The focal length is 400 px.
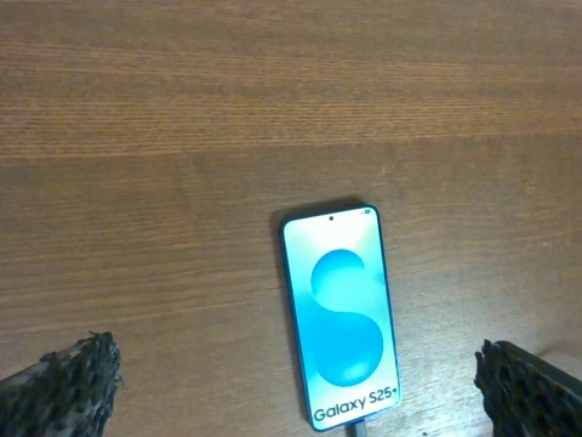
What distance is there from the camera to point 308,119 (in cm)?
28.4

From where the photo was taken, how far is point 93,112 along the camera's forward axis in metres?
0.24

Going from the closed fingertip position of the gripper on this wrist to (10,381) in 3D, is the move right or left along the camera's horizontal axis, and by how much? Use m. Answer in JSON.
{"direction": "left", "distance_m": 0.051}

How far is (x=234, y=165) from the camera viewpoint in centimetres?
27.0

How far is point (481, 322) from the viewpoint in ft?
1.10

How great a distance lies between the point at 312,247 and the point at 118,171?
136 mm

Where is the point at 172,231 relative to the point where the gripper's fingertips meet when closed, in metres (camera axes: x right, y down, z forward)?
(-0.080, -0.026, 0.165)

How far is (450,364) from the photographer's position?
1.068 ft

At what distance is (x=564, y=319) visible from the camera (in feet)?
1.19

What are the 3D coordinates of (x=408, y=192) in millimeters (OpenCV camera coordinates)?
(93, -21, 310)

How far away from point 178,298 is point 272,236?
2.94 inches

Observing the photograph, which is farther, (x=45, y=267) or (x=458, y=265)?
(x=458, y=265)

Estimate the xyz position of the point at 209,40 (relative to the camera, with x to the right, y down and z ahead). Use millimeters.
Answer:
(-54, -118, 263)

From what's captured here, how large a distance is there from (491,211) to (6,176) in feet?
1.16

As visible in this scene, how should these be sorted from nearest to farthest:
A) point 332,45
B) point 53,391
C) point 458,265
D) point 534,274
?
point 53,391 → point 332,45 → point 458,265 → point 534,274

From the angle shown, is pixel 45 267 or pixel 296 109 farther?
pixel 296 109

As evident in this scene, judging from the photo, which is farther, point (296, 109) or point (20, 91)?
point (296, 109)

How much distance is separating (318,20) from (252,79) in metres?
0.07

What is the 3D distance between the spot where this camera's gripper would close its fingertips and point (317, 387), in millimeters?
209

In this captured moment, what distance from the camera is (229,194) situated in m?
0.27

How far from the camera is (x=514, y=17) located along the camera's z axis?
33.5 centimetres

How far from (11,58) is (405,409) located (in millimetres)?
365

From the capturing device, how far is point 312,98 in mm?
285

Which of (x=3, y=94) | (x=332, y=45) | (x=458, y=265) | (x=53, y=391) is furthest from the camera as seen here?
(x=458, y=265)

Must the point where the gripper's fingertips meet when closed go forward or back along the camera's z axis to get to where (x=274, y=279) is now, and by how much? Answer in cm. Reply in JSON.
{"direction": "forward", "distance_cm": 18.6}

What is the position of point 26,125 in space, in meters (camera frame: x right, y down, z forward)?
(-0.156, -0.055, 0.235)

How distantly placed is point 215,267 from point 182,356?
0.205 feet
